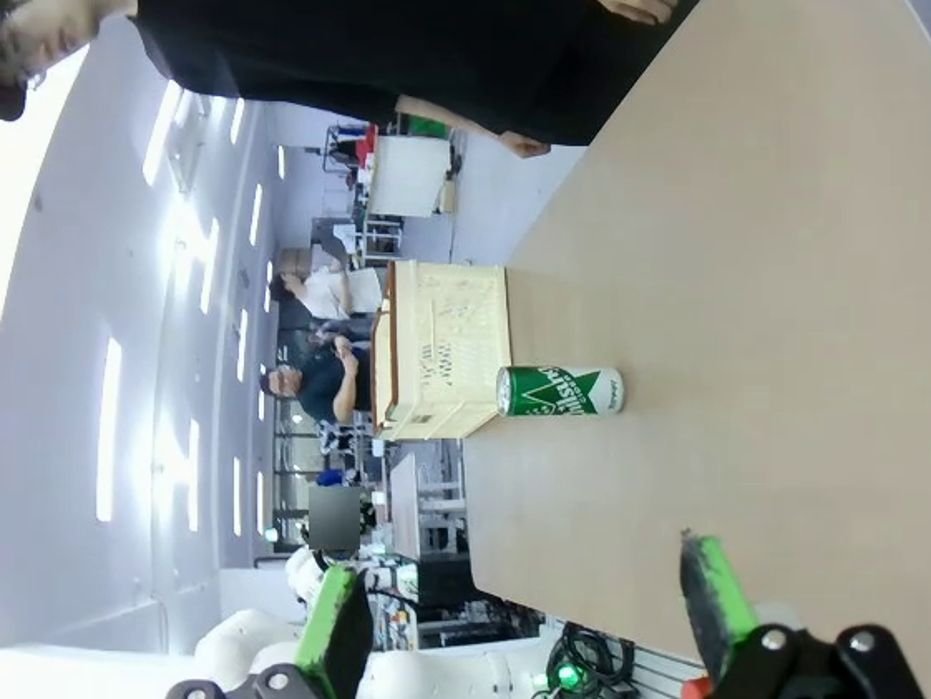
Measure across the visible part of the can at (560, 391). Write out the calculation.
Actual span ~ 4.9 cm
Edges: (560, 367), (560, 414)
Span in pixels = 414 - 367 = 47 px
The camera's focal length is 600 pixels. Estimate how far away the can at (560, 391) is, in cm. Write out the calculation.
Distance = focal length * actual span / span in pixels = 600 * 4.9 / 47 = 62.6 cm
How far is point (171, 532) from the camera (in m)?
4.044
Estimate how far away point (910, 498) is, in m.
0.308
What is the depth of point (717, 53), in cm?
46.5
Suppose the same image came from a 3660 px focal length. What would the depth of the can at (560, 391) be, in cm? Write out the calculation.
Distance = focal length * actual span / span in pixels = 3660 * 4.9 / 47 = 381.6 cm
